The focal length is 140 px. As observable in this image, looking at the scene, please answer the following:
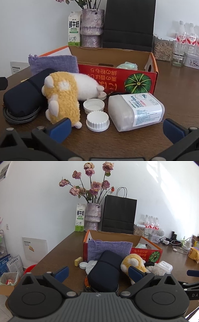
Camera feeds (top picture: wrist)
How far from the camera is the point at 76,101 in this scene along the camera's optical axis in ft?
0.779

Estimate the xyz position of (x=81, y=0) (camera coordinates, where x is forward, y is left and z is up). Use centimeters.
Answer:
(67.9, 11.2, 43.2)

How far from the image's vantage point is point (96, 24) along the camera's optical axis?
71.0cm

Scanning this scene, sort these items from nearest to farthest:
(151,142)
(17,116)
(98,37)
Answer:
(151,142)
(17,116)
(98,37)

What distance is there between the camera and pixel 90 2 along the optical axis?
649mm

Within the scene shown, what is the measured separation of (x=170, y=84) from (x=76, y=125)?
1.047 ft

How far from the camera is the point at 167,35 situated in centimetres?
70.0

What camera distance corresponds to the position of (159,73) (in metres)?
0.493

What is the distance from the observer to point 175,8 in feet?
2.051

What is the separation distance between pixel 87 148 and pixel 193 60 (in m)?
0.638

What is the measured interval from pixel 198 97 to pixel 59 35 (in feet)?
2.921

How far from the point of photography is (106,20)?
2.245 ft

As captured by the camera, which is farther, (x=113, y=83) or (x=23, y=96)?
(x=113, y=83)

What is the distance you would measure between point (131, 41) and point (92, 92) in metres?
0.484

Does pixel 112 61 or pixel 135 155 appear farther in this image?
pixel 112 61

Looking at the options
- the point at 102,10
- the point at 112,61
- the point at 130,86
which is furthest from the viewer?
the point at 102,10

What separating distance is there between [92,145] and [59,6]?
92.1 cm

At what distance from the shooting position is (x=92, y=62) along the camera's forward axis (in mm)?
555

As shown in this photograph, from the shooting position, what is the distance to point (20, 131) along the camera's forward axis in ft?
0.707

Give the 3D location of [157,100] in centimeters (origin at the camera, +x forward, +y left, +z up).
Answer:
(23.5, -10.2, -3.6)

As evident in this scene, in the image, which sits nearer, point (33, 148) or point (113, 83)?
point (33, 148)

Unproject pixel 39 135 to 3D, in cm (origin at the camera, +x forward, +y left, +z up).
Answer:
(7.8, 3.8, -3.3)

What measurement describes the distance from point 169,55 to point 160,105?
51.3 centimetres
